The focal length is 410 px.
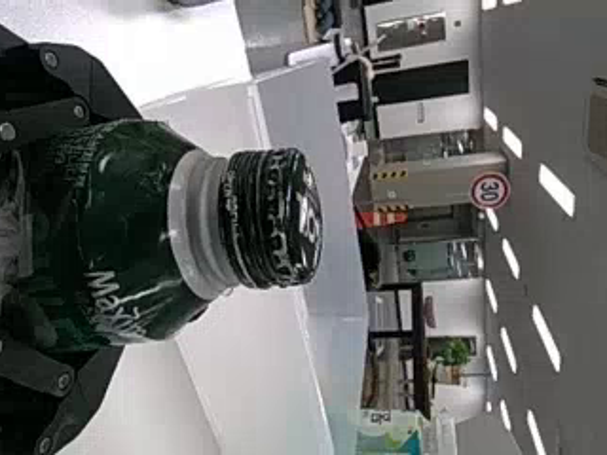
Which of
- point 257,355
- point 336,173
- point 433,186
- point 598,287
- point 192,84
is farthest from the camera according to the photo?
point 433,186

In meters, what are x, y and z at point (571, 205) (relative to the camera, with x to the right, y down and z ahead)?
(3.192, -0.259, 4.690)

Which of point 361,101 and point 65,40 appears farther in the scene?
point 361,101

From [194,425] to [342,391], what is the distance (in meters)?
0.17

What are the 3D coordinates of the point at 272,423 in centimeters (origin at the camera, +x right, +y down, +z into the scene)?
(-2.3, 14.6, 30.5)

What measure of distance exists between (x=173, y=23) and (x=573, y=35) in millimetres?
5358

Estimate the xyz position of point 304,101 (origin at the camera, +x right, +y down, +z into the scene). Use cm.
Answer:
(0.1, -14.0, 45.4)

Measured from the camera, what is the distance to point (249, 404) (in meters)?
0.30

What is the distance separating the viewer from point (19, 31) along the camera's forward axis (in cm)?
19.3

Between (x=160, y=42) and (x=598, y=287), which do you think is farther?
(x=598, y=287)

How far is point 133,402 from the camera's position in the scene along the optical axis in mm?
249

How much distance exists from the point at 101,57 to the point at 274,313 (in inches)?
7.24

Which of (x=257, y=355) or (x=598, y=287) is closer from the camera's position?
(x=257, y=355)

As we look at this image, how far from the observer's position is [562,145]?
481.7 cm

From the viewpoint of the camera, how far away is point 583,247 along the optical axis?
4.43 meters

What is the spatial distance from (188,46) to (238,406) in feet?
0.95

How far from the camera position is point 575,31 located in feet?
13.78

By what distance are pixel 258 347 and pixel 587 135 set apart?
499.3 cm

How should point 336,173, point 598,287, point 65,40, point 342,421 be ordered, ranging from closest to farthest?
point 65,40 → point 342,421 → point 336,173 → point 598,287

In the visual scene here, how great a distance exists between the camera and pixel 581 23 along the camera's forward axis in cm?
405.0

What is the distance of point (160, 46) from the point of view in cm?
30.3

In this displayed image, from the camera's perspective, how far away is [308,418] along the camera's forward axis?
291mm

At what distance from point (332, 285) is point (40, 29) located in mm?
398
